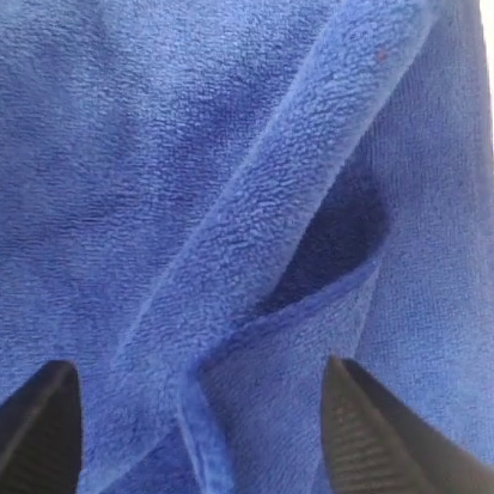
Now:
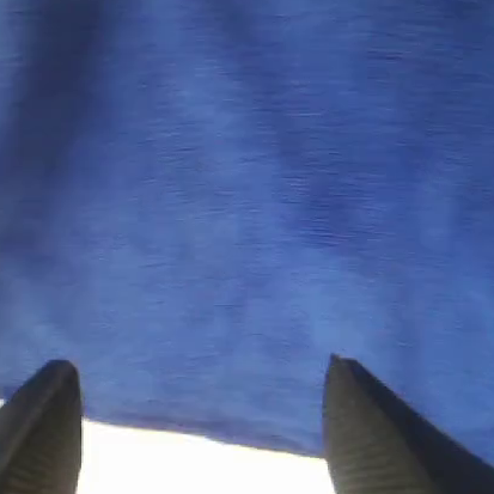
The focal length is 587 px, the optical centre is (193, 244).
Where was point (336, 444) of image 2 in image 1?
on the gripper
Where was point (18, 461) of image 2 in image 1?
on the gripper
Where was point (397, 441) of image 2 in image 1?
on the gripper
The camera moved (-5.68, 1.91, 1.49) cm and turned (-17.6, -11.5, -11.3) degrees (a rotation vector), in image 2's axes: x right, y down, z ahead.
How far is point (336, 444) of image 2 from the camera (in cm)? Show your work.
Same point in image 1: it moves with the camera, so can't triangulate
Depth by eye ≈ 12.3 cm
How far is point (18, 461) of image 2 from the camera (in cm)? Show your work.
Same point in image 1: it moves with the camera, so can't triangulate
Depth by eye ≈ 9.3 cm
